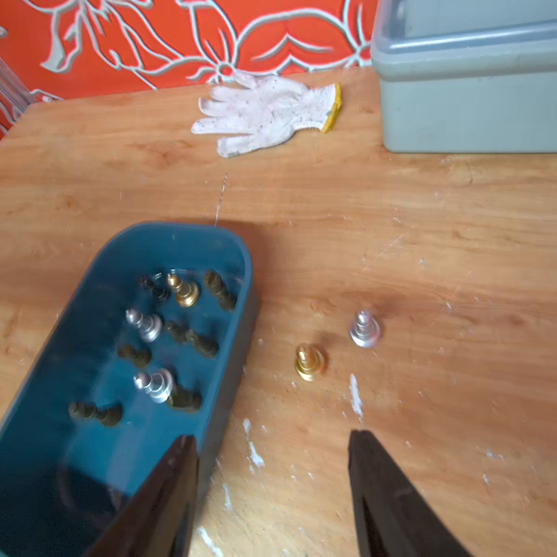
Looking down the gripper's axis, the fingertips are behind the silver pawn seen at (148, 323) by 19.0 cm.
The side-to-side move that centers the gripper on the gold pawn seen at (308, 356) is 2.6 cm right.
Relative to the gripper, the silver pawn seen at (148, 323) is on the left.
From the viewpoint of this photo, the gold pawn seen at (308, 356) is 24.3 cm away.
